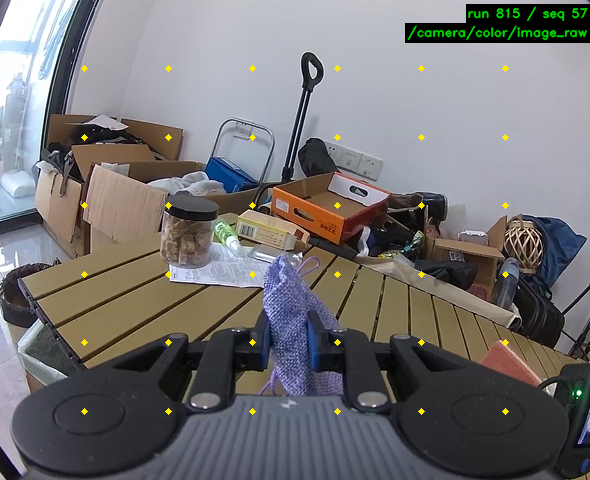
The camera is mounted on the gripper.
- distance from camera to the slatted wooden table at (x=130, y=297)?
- about 307 mm
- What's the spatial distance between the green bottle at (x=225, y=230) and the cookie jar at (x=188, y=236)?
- about 129 mm
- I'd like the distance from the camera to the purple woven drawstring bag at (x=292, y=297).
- about 130 mm
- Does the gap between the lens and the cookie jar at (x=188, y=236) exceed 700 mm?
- no
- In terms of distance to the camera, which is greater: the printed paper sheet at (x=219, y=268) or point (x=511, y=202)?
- point (x=511, y=202)
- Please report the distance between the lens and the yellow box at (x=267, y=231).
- about 573 mm
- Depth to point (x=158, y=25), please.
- about 1233 mm
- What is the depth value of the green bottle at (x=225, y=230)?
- about 531 mm
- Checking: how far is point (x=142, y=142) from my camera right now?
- about 1350 mm
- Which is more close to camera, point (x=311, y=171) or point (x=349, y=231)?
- point (x=349, y=231)
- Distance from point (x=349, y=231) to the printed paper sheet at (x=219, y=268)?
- about 375 mm
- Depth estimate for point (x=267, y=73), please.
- about 1142 mm
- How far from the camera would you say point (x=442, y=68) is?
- about 909 mm
